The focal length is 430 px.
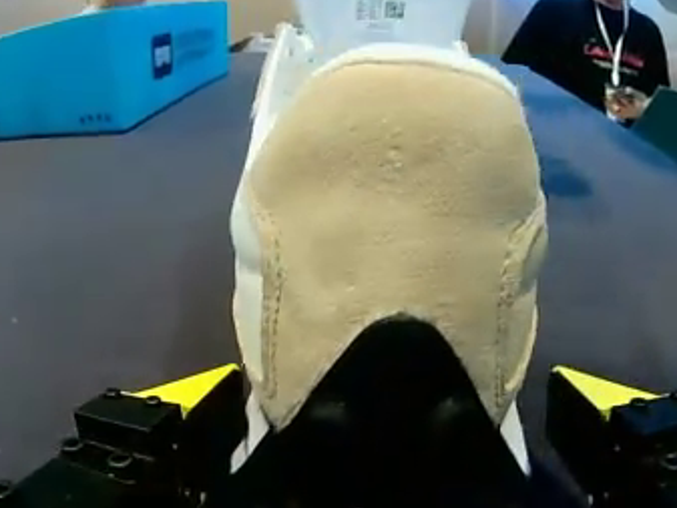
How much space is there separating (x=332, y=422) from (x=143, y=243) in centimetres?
19.9

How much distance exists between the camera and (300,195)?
0.092 metres

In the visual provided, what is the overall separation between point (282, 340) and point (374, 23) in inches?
5.24

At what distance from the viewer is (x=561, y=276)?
211 mm

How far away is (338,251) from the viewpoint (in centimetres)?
9.1

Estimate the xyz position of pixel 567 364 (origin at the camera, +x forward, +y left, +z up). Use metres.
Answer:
(0.159, -0.096, -0.050)

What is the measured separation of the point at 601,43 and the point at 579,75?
0.136 metres

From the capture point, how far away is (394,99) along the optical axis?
0.082 meters

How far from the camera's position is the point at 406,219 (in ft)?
0.288

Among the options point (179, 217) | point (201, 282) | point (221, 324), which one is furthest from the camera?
point (179, 217)

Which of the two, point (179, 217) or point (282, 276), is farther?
point (179, 217)

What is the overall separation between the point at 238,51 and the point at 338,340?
5.426ft

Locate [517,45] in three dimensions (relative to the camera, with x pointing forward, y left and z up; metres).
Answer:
(1.159, -0.563, 0.671)

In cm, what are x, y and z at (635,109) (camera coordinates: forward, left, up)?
(98.8, -88.1, 42.2)

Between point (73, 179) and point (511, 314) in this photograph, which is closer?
point (511, 314)

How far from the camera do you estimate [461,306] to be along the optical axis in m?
0.089

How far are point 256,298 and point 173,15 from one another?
1.750 ft

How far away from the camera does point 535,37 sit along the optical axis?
1.113 m

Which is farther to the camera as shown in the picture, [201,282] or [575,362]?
[201,282]

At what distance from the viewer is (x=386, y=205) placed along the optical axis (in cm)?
8.8

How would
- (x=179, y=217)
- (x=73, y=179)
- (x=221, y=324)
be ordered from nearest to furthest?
(x=221, y=324) → (x=179, y=217) → (x=73, y=179)

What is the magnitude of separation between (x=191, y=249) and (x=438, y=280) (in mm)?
182

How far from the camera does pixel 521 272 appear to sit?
9.1 cm
